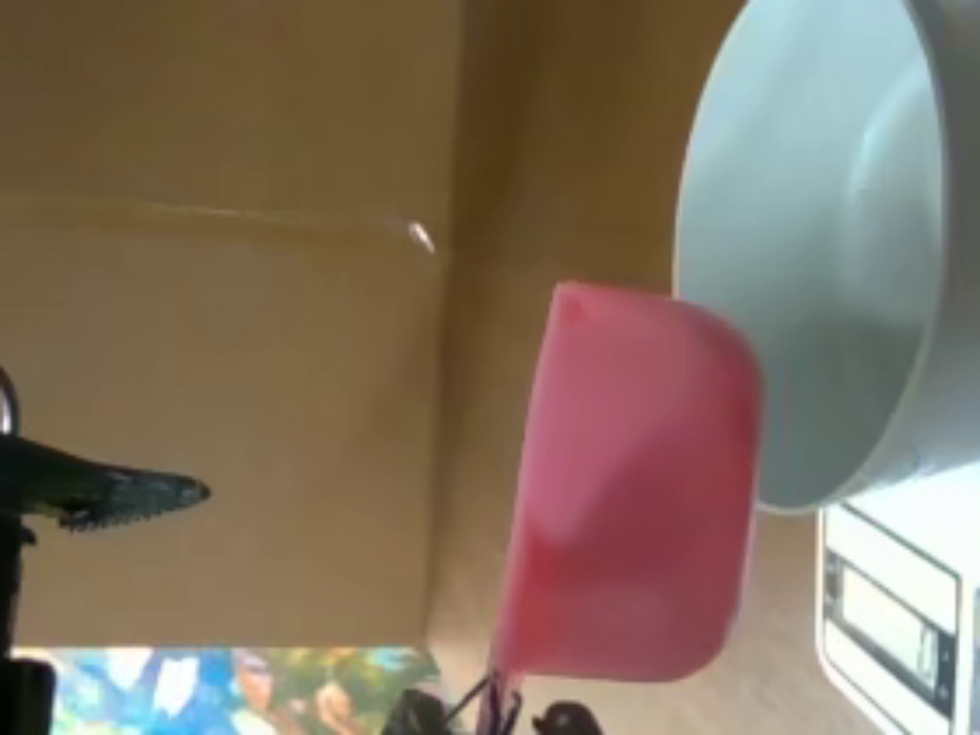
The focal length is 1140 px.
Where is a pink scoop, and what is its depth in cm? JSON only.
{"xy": [638, 477], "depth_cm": 10.4}
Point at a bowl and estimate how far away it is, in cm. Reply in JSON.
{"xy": [894, 218], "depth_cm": 28.1}
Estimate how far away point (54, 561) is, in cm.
101.8
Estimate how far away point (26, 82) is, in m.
0.955
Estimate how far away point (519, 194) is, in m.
0.810
